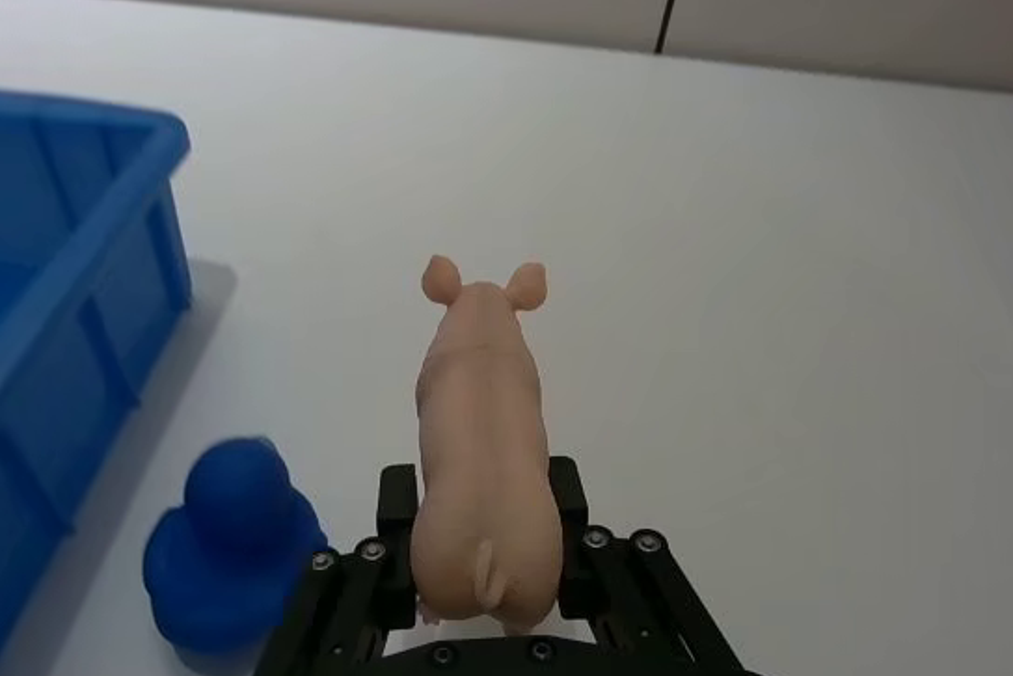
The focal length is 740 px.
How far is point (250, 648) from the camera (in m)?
0.192
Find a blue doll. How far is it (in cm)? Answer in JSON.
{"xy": [229, 542], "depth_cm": 17.8}
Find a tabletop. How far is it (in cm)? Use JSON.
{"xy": [797, 224], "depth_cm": 34.8}
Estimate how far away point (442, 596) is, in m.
0.138
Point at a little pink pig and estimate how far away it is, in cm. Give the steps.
Pixel: (481, 412)
Edge pixels: (419, 442), (546, 446)
Apparent span = sqrt((546 - 419)^2 + (446 - 442)^2) = 127 px
Actual span: about 2.6 cm
Depth = focal length * actual span / apparent span = 740 * 2.6 / 127 = 15.1 cm
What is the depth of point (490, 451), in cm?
14.8
